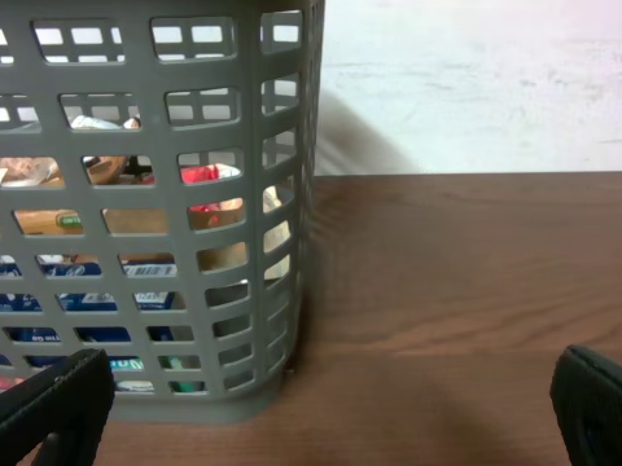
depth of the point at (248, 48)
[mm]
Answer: 143 mm.
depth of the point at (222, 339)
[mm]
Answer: 222 mm.
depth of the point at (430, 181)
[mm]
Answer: 593 mm.
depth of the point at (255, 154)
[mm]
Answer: 168 mm.
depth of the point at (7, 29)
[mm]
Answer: 135 mm.
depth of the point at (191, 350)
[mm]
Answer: 225 mm.
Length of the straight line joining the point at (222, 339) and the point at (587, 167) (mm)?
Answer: 613 mm.
